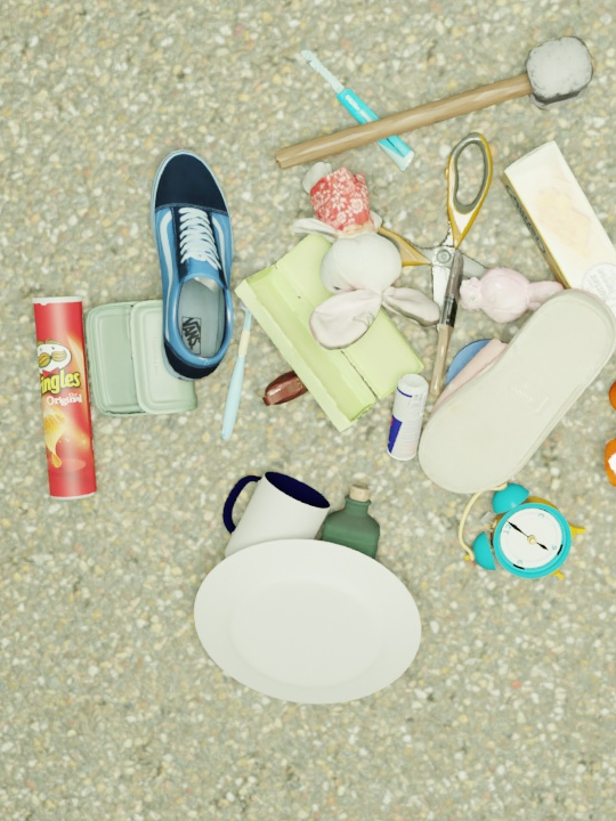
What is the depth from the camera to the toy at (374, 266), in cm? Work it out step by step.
Opposite edges: (315, 164), (360, 338)
Physical size across the view ≈ 17.9 cm
Size in the image = √((360 − 315)² + (338 − 164)²) = 180 px
Focal length ≈ 1050 px
Distance = focal length × physical size ÷ size in the image = 1050 × 17.9 ÷ 180 = 104.4 cm
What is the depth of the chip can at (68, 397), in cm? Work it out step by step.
Opposite edges: (56, 297), (73, 499)
Physical size across the view ≈ 21.7 cm
Size in the image = √((73 − 56)² + (499 − 297)²) = 203 px
Distance = focal length × physical size ÷ size in the image = 1050 × 21.7 ÷ 203 = 112.2 cm
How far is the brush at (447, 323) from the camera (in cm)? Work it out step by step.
Opposite edges: (458, 250), (434, 396)
Physical size across the view ≈ 15.2 cm
Size in the image = √((458 − 434)² + (396 − 250)²) = 148 px
Distance = focal length × physical size ÷ size in the image = 1050 × 15.2 ÷ 148 = 107.8 cm
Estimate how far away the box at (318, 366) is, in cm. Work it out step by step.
Opposite edges: (278, 259), (382, 399)
Physical size across the view ≈ 18.3 cm
Size in the image = √((382 − 278)² + (399 − 259)²) = 174 px
Distance = focal length × physical size ÷ size in the image = 1050 × 18.3 ÷ 174 = 110.4 cm
